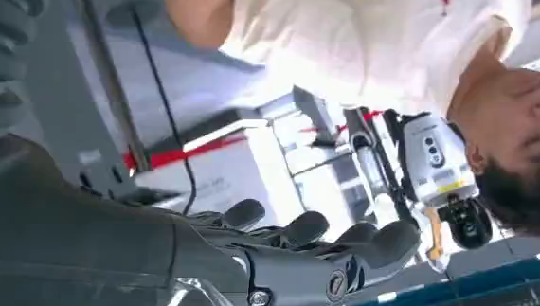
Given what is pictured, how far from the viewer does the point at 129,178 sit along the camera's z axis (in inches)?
44.35

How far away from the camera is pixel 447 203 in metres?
1.687

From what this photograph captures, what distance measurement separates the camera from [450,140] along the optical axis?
1.646 meters

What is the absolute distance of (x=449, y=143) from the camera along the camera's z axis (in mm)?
1645

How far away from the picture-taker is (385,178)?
1.801m

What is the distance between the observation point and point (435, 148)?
165.9 cm

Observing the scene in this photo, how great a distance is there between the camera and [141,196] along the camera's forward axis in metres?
1.137

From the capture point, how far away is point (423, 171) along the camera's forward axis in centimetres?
167.3
